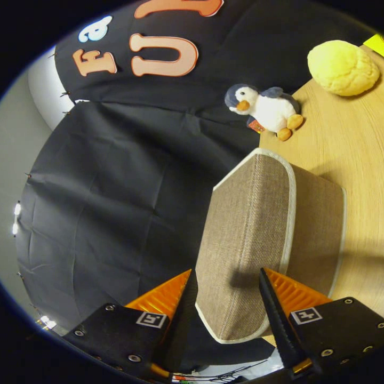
Straight-line distance, pixel (221, 269) to the plush penguin at (266, 110): 44 cm.
As far as I can tell, the plush penguin at (266, 110) is 39 cm from the camera.
The image puts the brown fabric storage box at (254, 240) at a depth of 16 cm.
The z-distance from the camera to pixel (291, 304) is 7 cm.
In this image, the depth of pixel (156, 219) is roughly 86 cm.
For pixel (356, 295) versus pixel (322, 156), closer to the camera is pixel (356, 295).
Taking depth into account, the brown fabric storage box at (254, 240) and pixel (291, 304) are 9 cm apart.
Pixel (322, 156) and pixel (327, 130) are 7 cm apart.
